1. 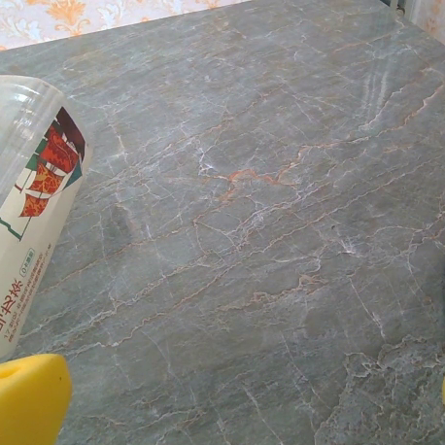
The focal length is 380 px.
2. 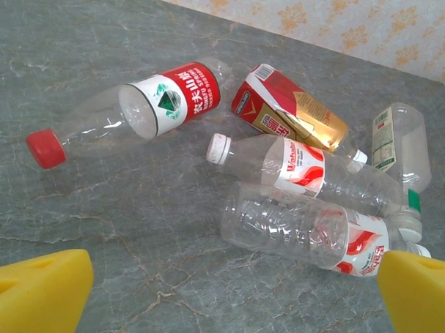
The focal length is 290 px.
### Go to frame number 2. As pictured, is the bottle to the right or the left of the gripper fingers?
left

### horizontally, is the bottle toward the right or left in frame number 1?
left

